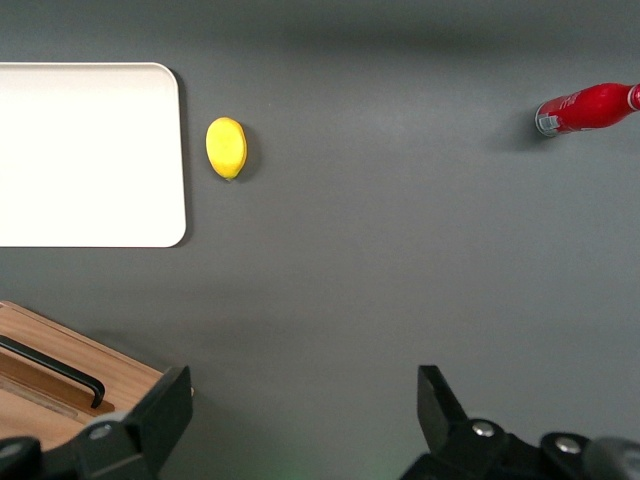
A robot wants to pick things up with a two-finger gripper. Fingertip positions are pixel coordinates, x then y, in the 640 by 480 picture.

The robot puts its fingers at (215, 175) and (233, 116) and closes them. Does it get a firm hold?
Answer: Yes

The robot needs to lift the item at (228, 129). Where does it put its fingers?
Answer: [[205, 150], [254, 148]]

